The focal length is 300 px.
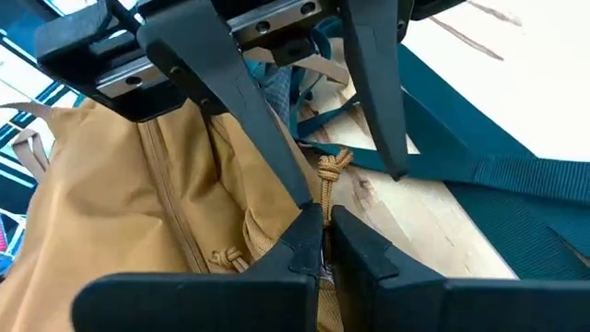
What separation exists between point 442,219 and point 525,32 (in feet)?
0.585

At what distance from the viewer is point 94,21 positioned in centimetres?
11.3

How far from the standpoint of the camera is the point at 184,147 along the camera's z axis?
20.0 cm

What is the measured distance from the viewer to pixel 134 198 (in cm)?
19.2

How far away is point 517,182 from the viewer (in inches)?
7.13

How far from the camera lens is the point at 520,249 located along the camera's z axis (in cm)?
16.3

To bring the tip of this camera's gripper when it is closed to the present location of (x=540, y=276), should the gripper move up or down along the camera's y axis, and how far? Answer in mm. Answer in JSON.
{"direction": "down", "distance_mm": 36}

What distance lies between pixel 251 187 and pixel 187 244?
64mm

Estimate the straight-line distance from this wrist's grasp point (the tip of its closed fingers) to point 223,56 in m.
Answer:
0.071

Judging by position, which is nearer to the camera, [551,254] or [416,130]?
[551,254]

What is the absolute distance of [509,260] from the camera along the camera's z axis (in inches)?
6.41

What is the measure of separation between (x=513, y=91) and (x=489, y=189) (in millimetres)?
84

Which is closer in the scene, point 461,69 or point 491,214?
point 491,214

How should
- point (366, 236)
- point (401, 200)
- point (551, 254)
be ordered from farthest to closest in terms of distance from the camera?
point (401, 200)
point (551, 254)
point (366, 236)

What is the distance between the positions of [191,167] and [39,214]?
0.099 m

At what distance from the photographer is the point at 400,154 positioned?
4.22 inches

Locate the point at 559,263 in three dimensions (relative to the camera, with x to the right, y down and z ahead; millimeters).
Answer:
(134, 48, 151)

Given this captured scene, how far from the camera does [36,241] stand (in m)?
0.182

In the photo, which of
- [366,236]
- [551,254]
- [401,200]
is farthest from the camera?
[401,200]

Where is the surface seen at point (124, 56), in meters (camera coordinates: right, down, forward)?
(-0.073, -0.048, 0.125)

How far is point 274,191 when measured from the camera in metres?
0.163

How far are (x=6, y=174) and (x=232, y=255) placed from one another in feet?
12.375

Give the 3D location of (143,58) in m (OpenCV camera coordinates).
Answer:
(-0.067, -0.048, 0.129)

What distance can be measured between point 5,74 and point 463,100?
3452 millimetres

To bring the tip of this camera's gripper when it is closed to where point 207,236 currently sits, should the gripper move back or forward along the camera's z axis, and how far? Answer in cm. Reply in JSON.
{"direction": "forward", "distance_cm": 7.7}

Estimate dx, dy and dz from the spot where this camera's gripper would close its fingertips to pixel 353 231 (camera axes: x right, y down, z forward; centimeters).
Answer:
(0.5, -0.2, -2.9)

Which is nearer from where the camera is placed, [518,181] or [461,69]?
[518,181]
